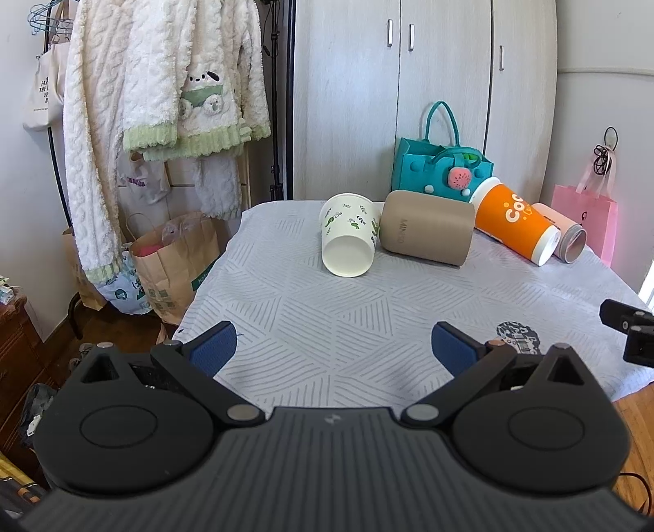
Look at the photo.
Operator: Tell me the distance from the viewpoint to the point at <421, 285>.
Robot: 30.6 centimeters
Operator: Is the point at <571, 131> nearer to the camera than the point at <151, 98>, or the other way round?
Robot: the point at <151, 98>
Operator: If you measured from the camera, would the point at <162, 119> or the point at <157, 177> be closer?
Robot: the point at <162, 119>
